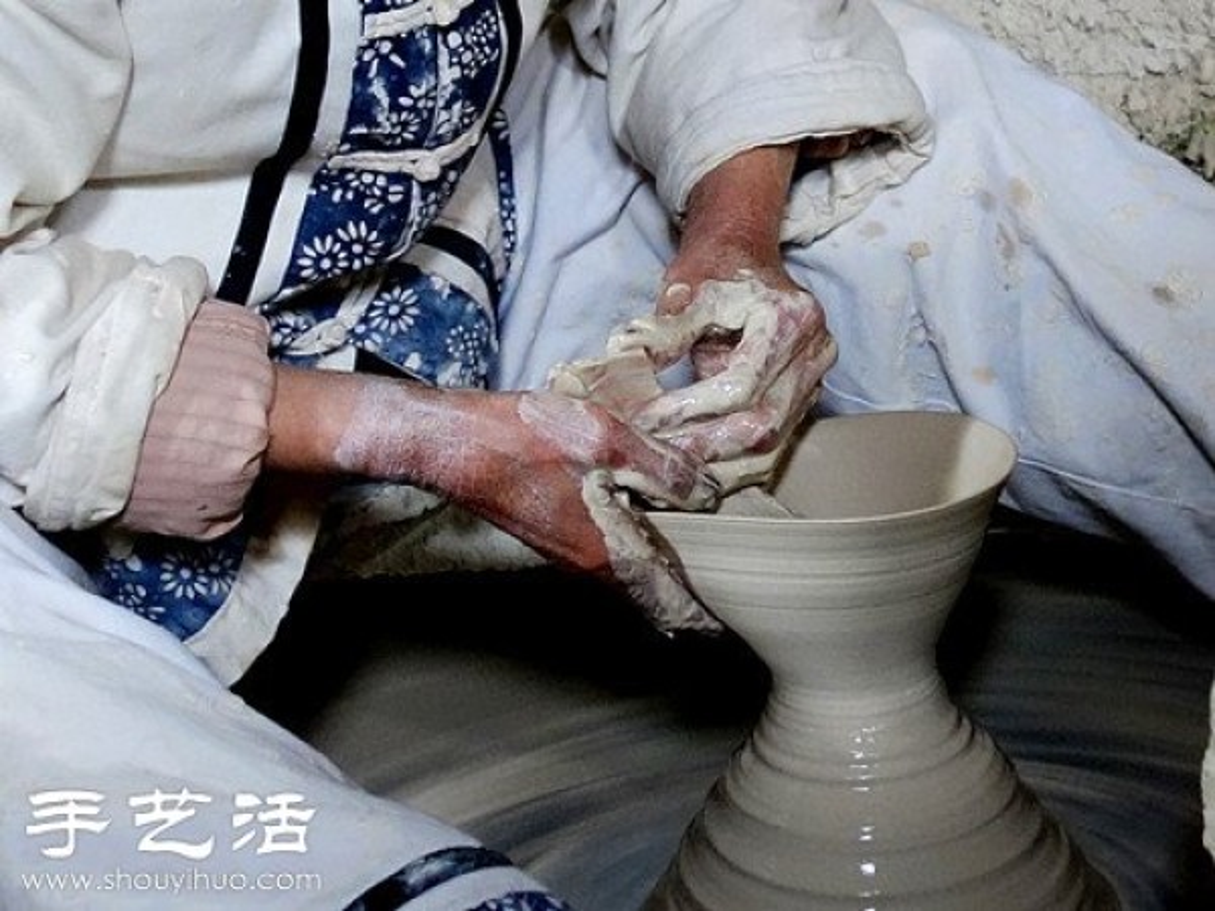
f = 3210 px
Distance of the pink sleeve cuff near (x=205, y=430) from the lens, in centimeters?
I'd say 134 cm.

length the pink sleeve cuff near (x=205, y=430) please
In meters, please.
My estimate is 0.10 m.

